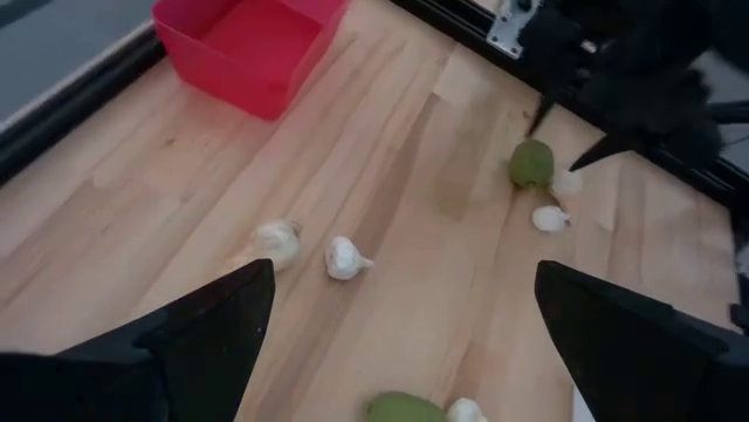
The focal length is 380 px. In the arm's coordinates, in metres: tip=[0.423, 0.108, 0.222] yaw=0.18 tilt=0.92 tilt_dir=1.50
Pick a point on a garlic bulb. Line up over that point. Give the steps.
Garlic bulb: at (344, 259)
Spot straight below the gripper: (304, 379)
Offset right in the picture: about 0.020 m
Offset up in the picture: about 0.088 m
Picture right, in the arm's axes = (cos(yaw), sin(yaw)) = (cos(0.18), sin(0.18)) = (0.984, 0.179)
Picture up, in the arm's axes = (-sin(yaw), cos(yaw)) = (-0.179, 0.984)
Move = offset right * picture right + offset up * picture up = 0.020 * (0.984, 0.179) + 0.088 * (-0.179, 0.984) = (0.004, 0.090) m
Goal = tip + move = (0.423, 0.108) + (0.004, 0.090) = (0.427, 0.198) m
Distance to move = sqrt(0.004^2 + 0.090^2) = 0.090 m
Already lined up (within 0.02 m)? 0.090 >= 0.02, so no
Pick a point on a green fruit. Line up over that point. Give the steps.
Green fruit: at (531, 162)
Spot straight below the gripper: (304, 379)
Offset right in the picture: about 0.218 m
Offset up in the picture: about 0.219 m
Picture right, in the arm's axes = (cos(yaw), sin(yaw)) = (cos(0.18), sin(0.18)) = (0.984, 0.179)
Picture up, in the arm's axes = (-sin(yaw), cos(yaw)) = (-0.179, 0.984)
Move = offset right * picture right + offset up * picture up = 0.218 * (0.984, 0.179) + 0.219 * (-0.179, 0.984) = (0.175, 0.255) m
Goal = tip + move = (0.423, 0.108) + (0.175, 0.255) = (0.598, 0.363) m
Distance to move = sqrt(0.175^2 + 0.255^2) = 0.309 m
Already lined up (within 0.02 m)? 0.309 >= 0.02, so no
